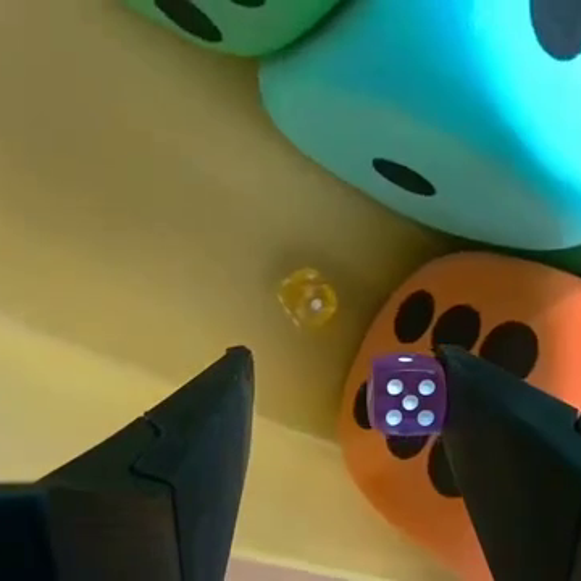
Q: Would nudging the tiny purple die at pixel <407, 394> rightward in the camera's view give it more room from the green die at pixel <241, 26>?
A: Yes.
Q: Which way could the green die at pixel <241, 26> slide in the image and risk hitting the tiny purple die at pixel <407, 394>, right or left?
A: Right.
